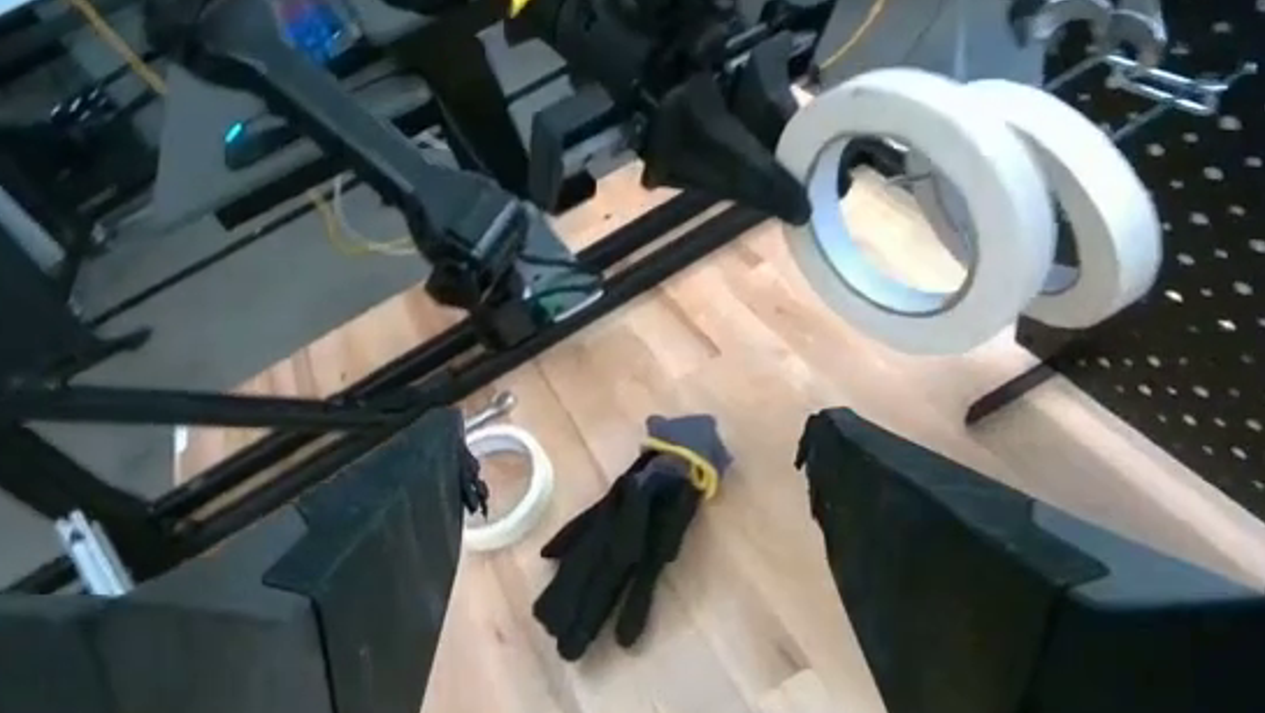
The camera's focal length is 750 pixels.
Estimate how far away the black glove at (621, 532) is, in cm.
48.8
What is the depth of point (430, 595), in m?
0.086
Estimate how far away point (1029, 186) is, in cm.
24.1
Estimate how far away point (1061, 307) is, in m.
0.306
